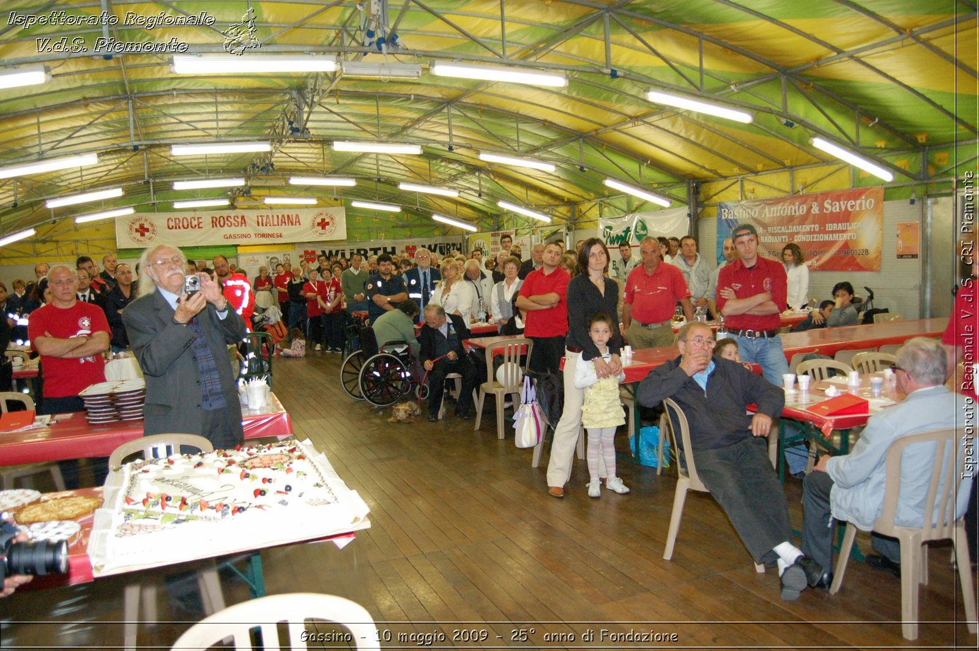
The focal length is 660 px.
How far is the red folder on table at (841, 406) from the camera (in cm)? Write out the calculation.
Edge pixels: (806, 408), (868, 404)
True size ~ 32.1 cm
Apparent size = sqrt((868 - 806)**2 + (408 - 404)**2) = 62 px
Distance = focal length * true size / apparent size = 660 * 32.1 / 62 = 341.7 cm
